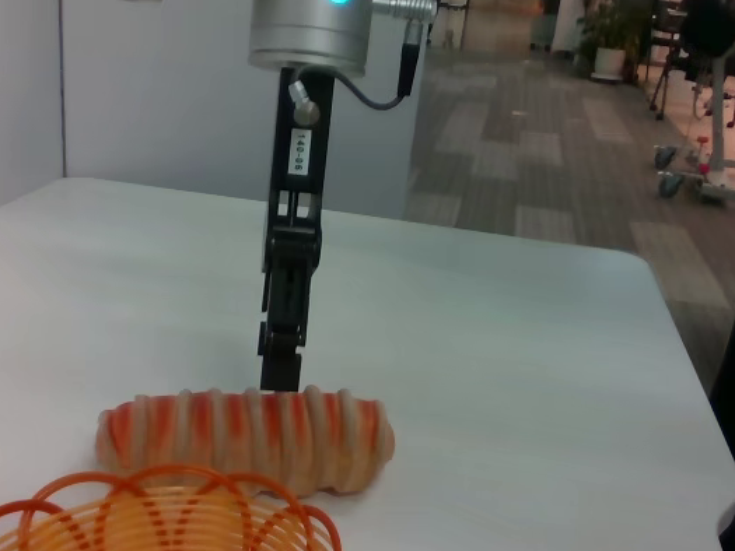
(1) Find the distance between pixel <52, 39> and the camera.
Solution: About 81.5 centimeters.
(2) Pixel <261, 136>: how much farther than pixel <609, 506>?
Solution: About 47.6 centimeters.
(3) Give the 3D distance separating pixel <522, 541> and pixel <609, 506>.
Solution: About 5.7 centimeters.
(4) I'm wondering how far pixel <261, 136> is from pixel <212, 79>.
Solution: About 7.6 centimeters.
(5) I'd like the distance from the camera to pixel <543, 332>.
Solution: About 60.7 centimeters.
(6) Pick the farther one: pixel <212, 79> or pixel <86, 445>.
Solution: Pixel <212, 79>.
